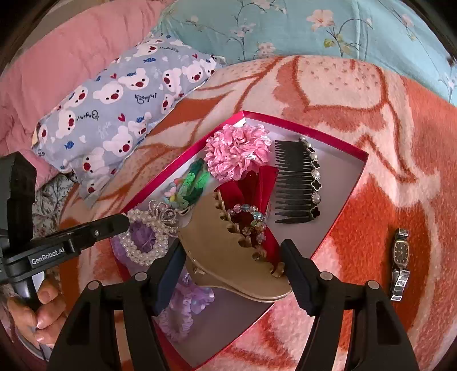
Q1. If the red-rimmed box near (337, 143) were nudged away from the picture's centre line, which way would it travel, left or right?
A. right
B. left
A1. A

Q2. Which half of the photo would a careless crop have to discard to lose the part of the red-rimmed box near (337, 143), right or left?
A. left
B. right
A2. B

